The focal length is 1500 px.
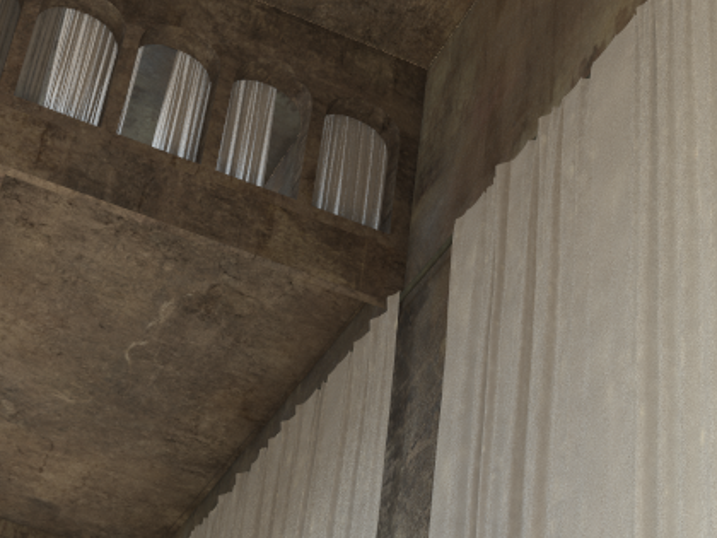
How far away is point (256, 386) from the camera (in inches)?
591

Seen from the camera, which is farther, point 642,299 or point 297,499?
point 297,499

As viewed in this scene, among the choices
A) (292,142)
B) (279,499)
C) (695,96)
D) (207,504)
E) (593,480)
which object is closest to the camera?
(593,480)

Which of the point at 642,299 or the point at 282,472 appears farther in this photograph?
the point at 282,472

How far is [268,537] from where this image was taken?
13.5m

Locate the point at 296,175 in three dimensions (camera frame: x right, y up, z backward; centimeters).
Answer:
(-55, 81, -1320)

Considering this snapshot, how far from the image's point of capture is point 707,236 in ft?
26.0

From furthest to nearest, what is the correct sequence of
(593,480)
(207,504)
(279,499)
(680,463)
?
(207,504), (279,499), (593,480), (680,463)

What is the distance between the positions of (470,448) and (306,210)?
3.54 m

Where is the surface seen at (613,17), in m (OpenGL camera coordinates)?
(1.74, 1.70, -10.57)

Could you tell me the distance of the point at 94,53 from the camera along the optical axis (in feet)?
43.4

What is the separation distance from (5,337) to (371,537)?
5.29m

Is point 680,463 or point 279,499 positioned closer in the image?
point 680,463

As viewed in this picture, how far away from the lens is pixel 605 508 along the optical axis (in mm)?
7902

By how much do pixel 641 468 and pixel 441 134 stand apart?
617cm

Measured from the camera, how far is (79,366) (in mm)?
15058

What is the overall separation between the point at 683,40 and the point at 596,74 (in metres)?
1.16

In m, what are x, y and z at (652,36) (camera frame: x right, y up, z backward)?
(1.79, 1.40, -9.39)

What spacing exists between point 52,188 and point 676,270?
565 cm

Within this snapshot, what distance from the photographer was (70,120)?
484 inches

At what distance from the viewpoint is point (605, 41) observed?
10567mm

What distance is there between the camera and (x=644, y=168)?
881 cm

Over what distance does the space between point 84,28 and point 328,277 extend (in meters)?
3.15
